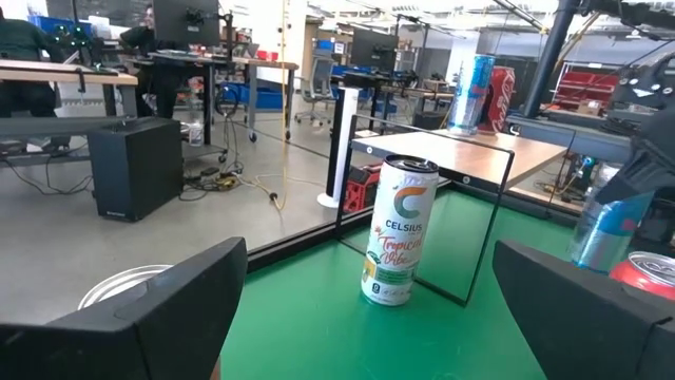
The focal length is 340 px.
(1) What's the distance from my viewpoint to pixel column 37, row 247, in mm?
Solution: ~1697 mm
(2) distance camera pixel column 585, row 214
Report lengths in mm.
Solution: ~387 mm
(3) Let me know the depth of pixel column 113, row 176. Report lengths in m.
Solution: ~1.911 m
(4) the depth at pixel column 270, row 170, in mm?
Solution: ~3076 mm
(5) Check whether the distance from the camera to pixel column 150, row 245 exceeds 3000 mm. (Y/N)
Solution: N
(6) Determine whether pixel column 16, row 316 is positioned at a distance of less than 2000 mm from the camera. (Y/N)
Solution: Y
